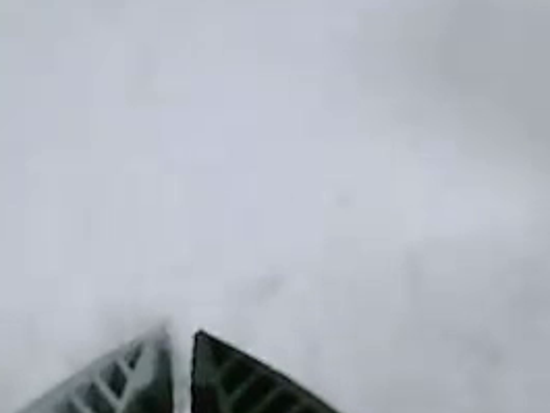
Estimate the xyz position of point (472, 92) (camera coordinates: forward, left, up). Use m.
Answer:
(0.302, -0.063, 0.036)

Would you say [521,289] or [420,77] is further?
[420,77]

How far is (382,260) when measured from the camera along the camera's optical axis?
0.859 ft

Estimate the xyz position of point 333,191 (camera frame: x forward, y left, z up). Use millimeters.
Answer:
(278, -17, 4)

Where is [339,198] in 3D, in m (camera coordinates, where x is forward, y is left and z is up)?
(0.277, -0.019, 0.002)

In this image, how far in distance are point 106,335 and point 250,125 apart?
0.278ft

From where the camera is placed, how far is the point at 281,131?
0.967 feet

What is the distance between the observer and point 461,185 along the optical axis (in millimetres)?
278

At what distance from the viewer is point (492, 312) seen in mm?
250

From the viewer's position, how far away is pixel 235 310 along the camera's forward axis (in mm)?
253

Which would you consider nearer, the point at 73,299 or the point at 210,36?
the point at 73,299

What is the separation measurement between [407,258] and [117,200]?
0.287 ft

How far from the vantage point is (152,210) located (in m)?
0.276

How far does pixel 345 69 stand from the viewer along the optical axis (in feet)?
1.021

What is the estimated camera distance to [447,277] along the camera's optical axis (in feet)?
0.846

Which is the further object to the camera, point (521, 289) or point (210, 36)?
point (210, 36)

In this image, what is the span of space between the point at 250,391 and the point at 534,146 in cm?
18.9

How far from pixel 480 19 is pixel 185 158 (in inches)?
4.54

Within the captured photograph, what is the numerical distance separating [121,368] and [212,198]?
0.155 m

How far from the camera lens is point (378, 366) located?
9.52 inches

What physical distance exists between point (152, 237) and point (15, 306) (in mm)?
43
